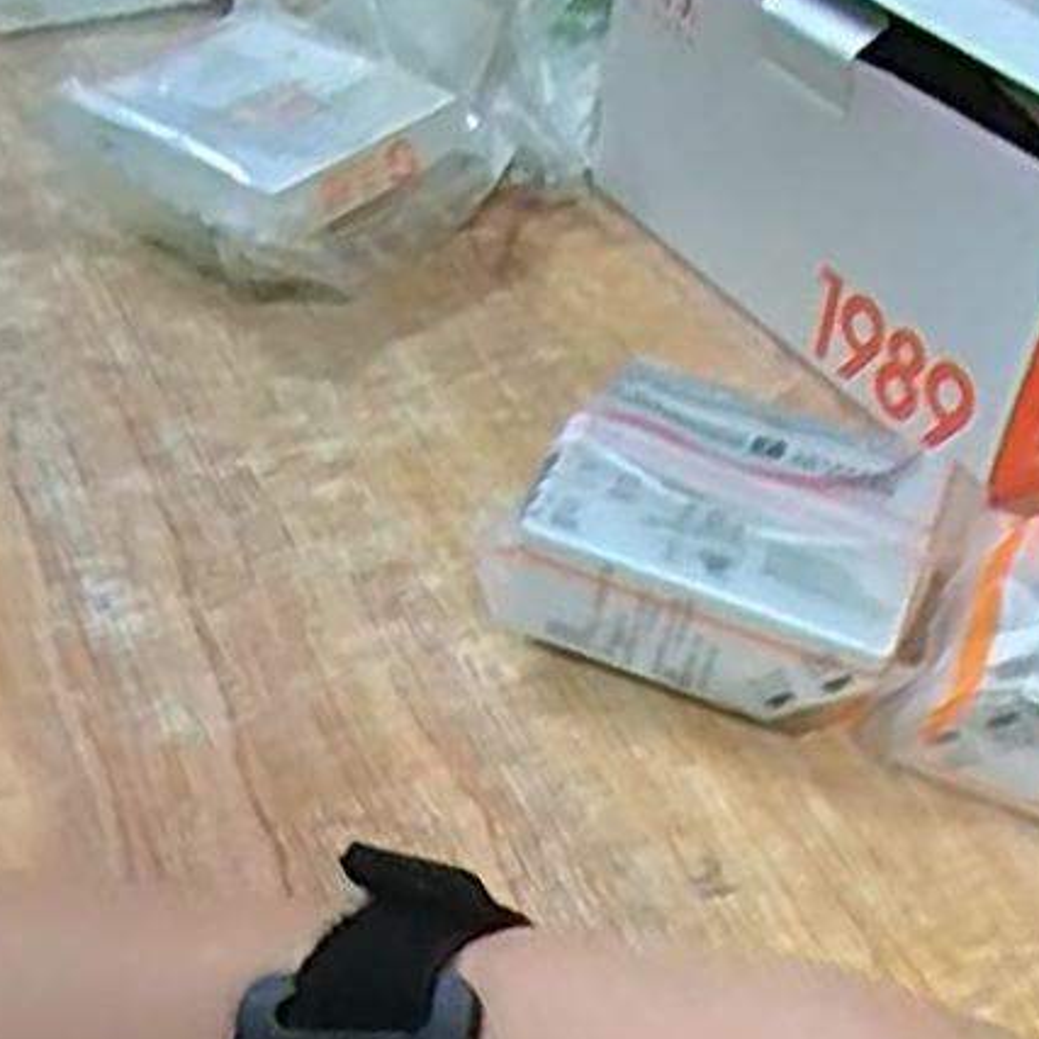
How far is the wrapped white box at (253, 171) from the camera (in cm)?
51.6
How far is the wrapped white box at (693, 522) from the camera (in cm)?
39.7
